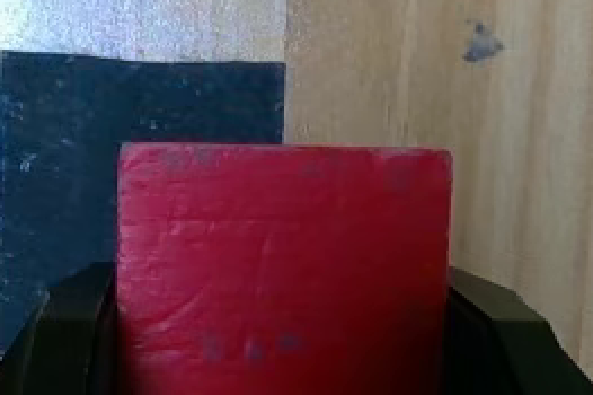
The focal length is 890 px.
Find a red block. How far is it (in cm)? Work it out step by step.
Location: (280, 267)
Opposite edges: (118, 305), (443, 305)
Size in the image = 443 - 118 = 325 px
Physical size ≈ 4.3 cm
Depth = focal length × physical size / size in the image = 890 × 4.3 / 325 = 11.8 cm
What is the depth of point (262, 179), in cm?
11.5
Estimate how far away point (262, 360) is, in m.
0.117
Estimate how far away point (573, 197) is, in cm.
16.3
